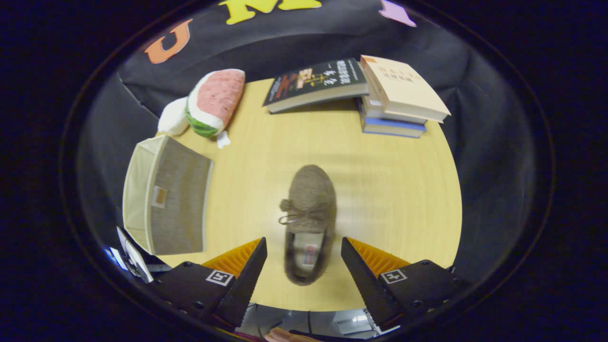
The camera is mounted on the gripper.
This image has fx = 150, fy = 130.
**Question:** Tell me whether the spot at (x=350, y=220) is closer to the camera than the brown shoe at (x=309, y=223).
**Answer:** no

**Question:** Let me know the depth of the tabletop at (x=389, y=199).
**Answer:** It's about 26.9 centimetres away.

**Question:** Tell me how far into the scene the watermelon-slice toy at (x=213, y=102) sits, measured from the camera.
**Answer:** About 30.4 centimetres.

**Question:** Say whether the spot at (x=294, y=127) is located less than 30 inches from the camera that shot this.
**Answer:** yes

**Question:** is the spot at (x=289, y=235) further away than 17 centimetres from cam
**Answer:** yes

